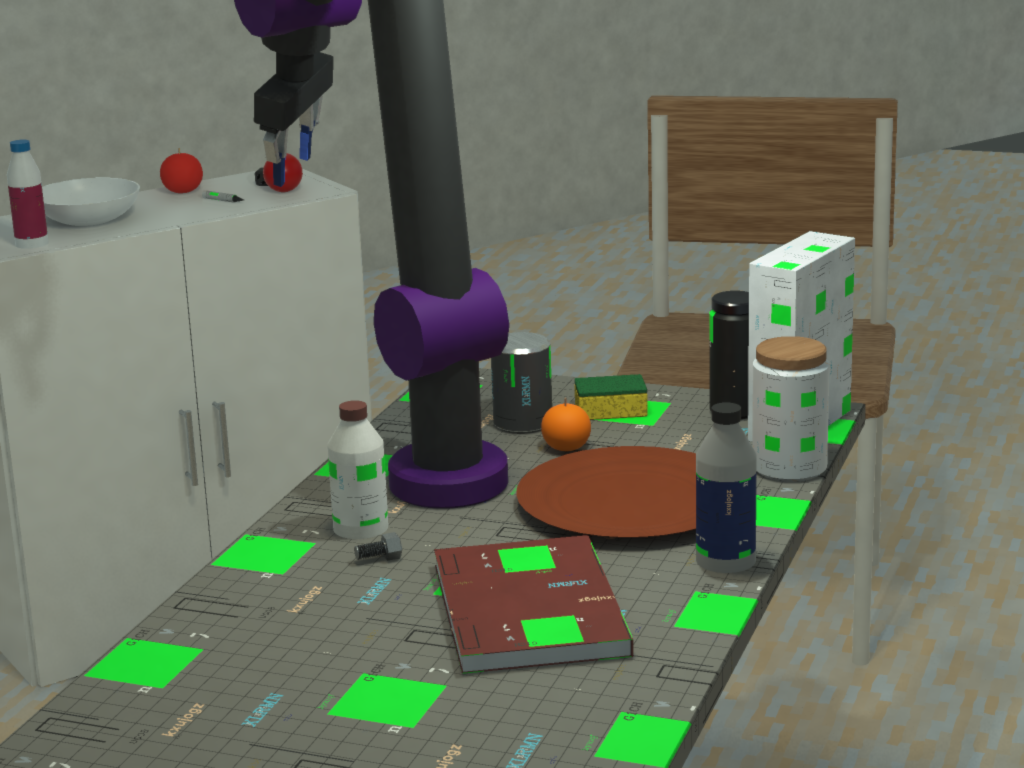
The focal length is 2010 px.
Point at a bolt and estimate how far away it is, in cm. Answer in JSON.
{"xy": [382, 547], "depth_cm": 213.6}
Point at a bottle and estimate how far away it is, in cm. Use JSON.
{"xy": [726, 495], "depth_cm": 205.3}
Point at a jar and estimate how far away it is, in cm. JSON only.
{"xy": [790, 408], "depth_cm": 226.5}
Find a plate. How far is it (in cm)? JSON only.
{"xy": [614, 491], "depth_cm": 228.3}
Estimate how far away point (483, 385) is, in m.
2.637
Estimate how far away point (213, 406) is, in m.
3.328
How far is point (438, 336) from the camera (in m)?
2.195
